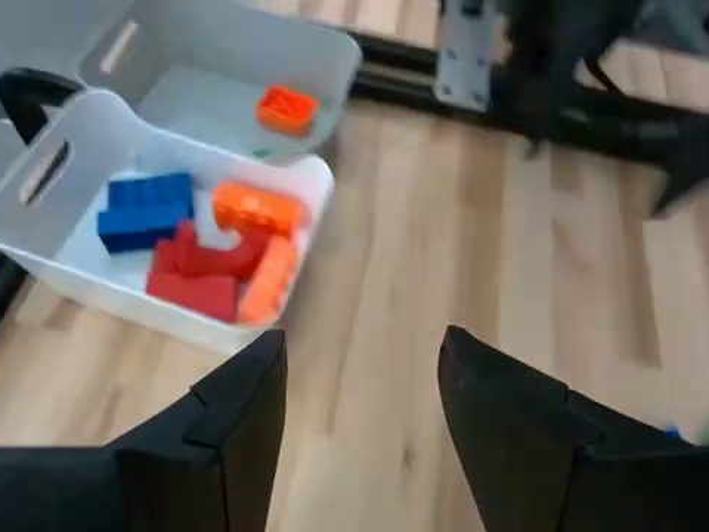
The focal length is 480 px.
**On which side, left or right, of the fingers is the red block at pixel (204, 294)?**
left

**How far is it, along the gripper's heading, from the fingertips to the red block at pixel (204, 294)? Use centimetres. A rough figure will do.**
20

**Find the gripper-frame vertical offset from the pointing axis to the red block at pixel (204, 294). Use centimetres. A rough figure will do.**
down by 7

